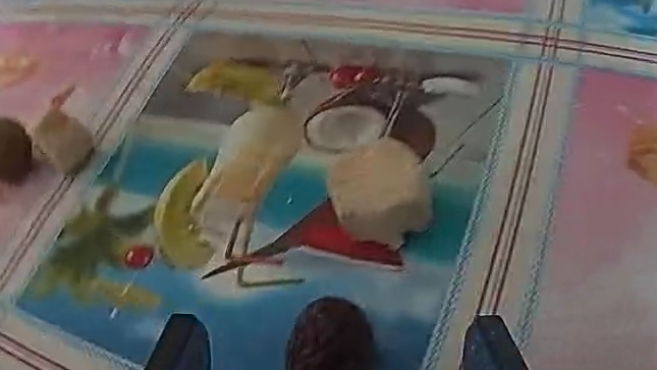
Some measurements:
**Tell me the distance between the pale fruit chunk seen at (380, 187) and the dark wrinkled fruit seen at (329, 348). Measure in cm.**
4.2 centimeters

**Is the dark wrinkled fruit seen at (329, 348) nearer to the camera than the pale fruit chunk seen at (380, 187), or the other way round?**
The dark wrinkled fruit

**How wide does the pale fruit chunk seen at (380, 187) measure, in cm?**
2.4 centimeters

